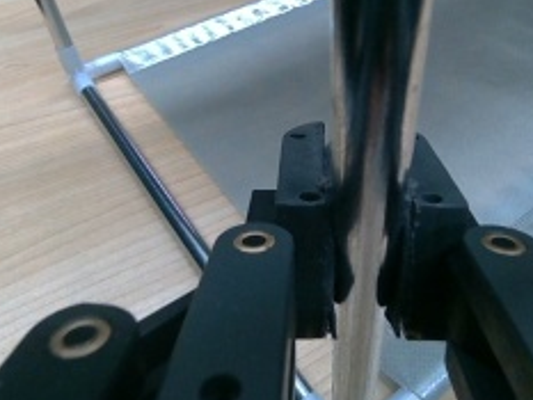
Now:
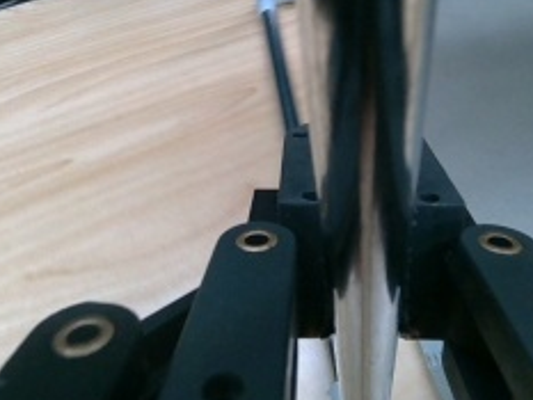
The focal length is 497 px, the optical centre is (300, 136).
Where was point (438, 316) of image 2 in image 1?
on the gripper
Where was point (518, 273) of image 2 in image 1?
on the gripper
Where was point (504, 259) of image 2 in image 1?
on the gripper
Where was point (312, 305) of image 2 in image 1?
on the gripper
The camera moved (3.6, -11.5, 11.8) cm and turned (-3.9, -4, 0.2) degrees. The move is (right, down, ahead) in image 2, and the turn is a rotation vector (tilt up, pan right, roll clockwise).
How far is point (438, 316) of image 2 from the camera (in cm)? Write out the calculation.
In image 1: it moves with the camera, so can't triangulate
Depth by eye ≈ 8.2 cm
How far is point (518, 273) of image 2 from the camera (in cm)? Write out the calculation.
In image 1: it moves with the camera, so can't triangulate
Depth by eye ≈ 6.5 cm
